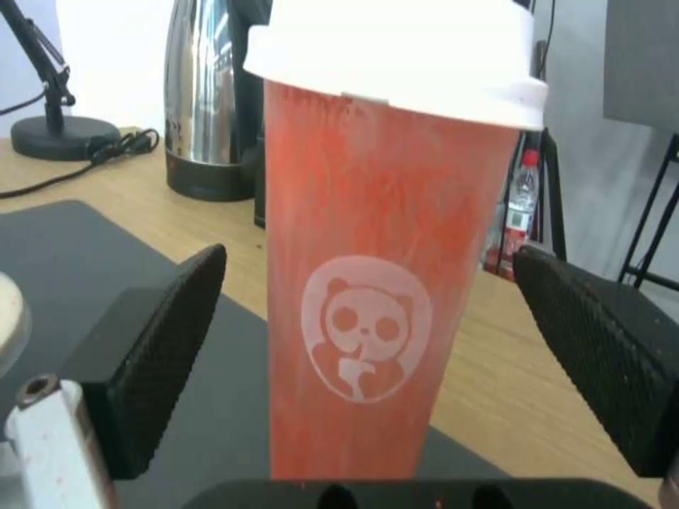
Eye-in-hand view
How far does point <182, 430> lie from the point of view of this shot? Round it.
Answer: about 22 centimetres
What depth would a depth sensor at the camera report for point <226, 377>? Round it.
Answer: about 25 centimetres
Estimate the camera's range to point <602, 225>. Round it.
Answer: about 210 centimetres
Give me the range from the camera to point <564, 146>. Round it.
Answer: about 211 centimetres
I'd like the distance from the camera to point <299, 406>. Round it.
Answer: about 11 centimetres
Please determine whether point <571, 191> is closer to the camera than point <199, 226>. True or false?
Answer: false
What's the straight distance from point <199, 226> over to point <182, 430>? Round it.
Answer: about 26 centimetres
Calculate the distance from point <602, 225> to point <564, 146>. Round it.
Answer: about 43 centimetres
